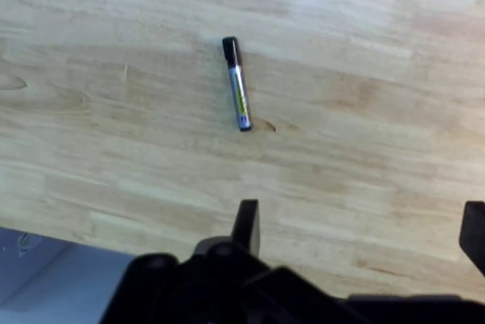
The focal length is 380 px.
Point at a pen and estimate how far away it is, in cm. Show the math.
Position in the image: (229, 42)
Edges: (229, 36), (246, 130)
Size in pixels = sqrt((246 - 229)^2 + (130 - 36)^2) = 96 px
Real size ≈ 12.5 cm
Depth = focal length * real size / size in pixels = 380 * 12.5 / 96 = 49.5 cm
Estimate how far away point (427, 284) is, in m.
0.62
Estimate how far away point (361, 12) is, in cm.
48.0
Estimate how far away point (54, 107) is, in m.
0.56
